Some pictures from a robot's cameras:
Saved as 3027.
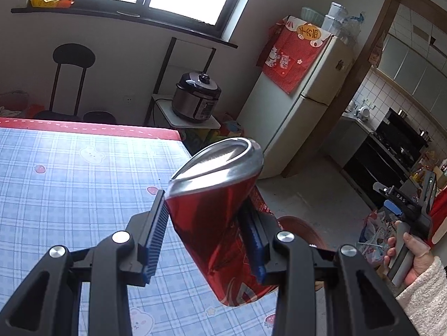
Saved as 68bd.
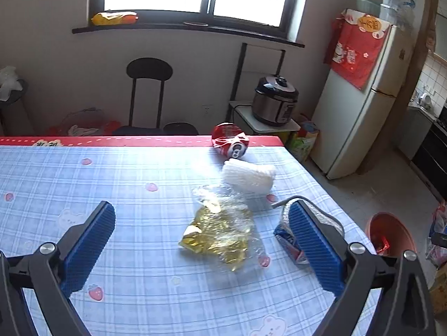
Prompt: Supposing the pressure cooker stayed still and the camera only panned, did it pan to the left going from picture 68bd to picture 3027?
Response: no

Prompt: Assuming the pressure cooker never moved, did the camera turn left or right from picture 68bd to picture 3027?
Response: right

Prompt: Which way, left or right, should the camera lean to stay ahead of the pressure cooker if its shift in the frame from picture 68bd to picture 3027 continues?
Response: left

